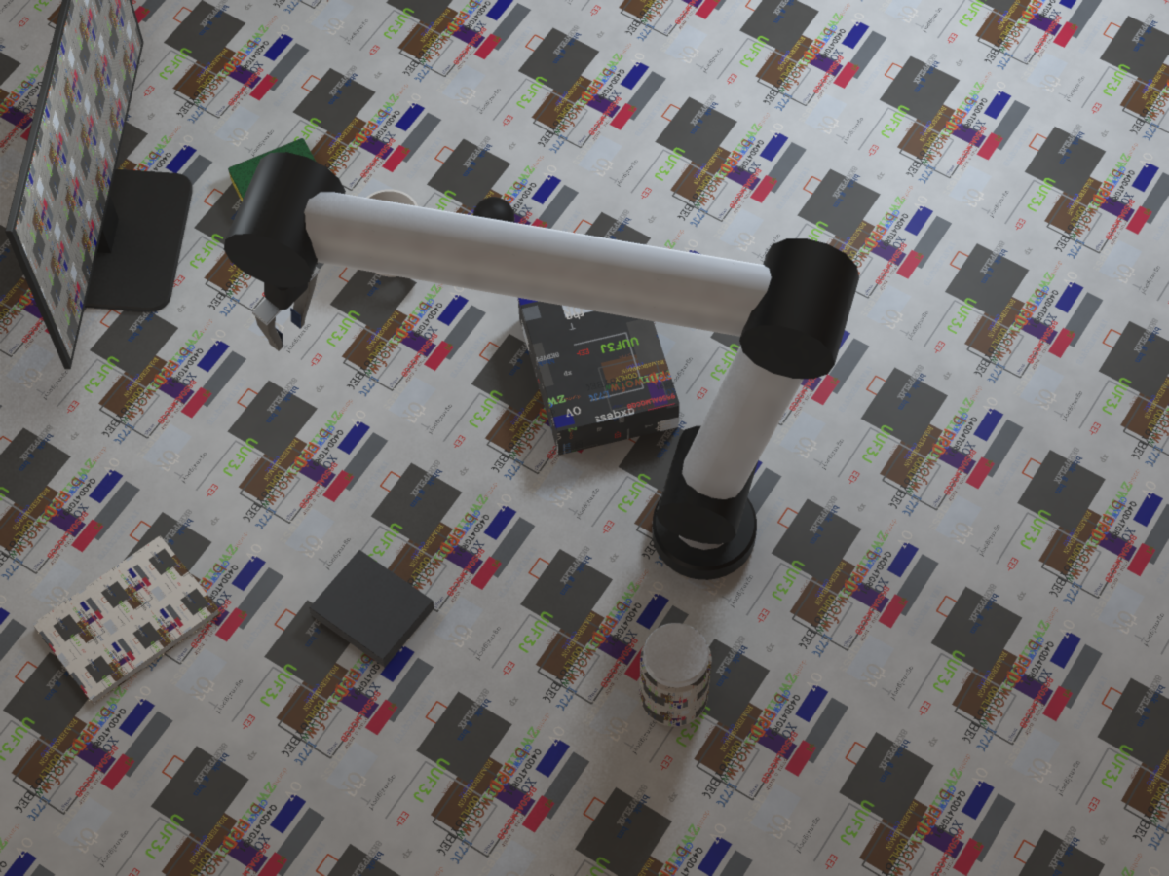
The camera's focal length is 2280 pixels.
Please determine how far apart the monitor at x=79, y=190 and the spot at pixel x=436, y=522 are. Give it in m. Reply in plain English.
Close to 0.61 meters.

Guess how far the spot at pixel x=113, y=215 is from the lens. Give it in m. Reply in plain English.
Estimated at 3.07 meters.

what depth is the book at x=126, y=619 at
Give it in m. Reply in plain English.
Roughly 2.82 meters from the viewpoint.

